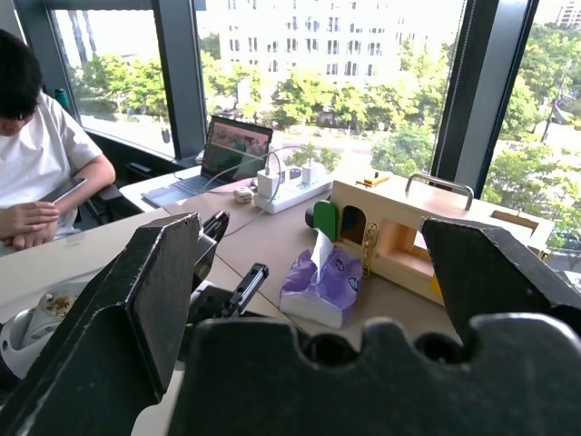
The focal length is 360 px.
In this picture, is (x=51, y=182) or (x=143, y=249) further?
(x=51, y=182)

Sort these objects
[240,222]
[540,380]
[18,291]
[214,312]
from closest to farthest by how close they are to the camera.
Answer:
[540,380] → [214,312] → [18,291] → [240,222]

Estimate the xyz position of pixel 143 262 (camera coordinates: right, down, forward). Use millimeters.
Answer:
(-26, 9, 66)

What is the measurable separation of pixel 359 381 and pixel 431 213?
1.648 ft

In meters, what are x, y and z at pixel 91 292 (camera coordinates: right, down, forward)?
(-0.033, 0.013, 0.061)

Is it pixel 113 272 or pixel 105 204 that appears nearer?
pixel 113 272

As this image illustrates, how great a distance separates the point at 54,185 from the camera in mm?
1007

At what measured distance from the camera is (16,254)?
2.126ft

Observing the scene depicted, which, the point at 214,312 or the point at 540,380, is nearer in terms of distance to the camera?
the point at 540,380

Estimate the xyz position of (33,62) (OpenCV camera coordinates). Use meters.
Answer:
(-0.612, -0.371, 0.865)

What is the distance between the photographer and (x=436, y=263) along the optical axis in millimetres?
96

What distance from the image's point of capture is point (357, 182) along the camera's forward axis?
59.5 cm

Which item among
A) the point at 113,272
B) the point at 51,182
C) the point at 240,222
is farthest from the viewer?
the point at 51,182

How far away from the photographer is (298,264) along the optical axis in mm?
566

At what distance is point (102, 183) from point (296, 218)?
65.1 cm

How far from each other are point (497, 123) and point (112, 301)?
117.2 centimetres

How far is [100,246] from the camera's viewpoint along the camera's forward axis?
67.4 cm

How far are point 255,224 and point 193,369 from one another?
0.71m

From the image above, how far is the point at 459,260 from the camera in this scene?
8.2 cm

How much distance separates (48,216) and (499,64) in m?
1.15

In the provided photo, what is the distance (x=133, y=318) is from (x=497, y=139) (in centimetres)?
120.1

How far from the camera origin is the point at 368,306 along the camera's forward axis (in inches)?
21.27

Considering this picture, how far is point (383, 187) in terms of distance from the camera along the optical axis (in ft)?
1.89
